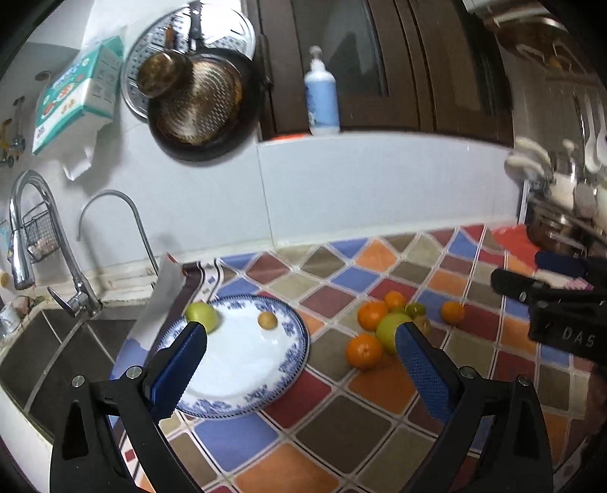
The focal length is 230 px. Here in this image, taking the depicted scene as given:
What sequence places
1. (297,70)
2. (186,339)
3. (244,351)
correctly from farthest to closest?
(297,70), (244,351), (186,339)

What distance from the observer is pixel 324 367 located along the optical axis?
0.825ft

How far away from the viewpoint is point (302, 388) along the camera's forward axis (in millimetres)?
228

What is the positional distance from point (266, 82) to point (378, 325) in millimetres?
480

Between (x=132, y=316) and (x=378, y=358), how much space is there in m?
0.480

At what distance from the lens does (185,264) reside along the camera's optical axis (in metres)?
0.451

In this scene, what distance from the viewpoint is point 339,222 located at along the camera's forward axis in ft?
1.525

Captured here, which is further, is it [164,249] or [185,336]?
[164,249]

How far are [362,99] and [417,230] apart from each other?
313 mm

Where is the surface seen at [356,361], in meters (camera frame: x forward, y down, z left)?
(0.229, 0.112, -0.060)

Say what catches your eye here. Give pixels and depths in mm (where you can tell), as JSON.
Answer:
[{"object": "sink", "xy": [46, 353]}, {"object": "small brown fruit", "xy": [268, 321], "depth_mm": 309}, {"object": "blue-and-white plate", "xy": [243, 394], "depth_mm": 217}, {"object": "big yellow-green apple", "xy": [391, 332]}, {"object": "green apple", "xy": [202, 316], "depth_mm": 300}]

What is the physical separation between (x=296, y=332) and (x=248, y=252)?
0.720ft

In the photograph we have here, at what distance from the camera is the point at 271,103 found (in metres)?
0.408

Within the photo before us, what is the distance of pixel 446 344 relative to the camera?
0.795 feet

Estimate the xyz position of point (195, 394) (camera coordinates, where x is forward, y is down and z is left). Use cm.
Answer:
(21.6, 15.8, 12.1)

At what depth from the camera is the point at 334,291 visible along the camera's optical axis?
38.4cm

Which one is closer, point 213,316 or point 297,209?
point 213,316

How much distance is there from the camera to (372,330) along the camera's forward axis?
278 mm
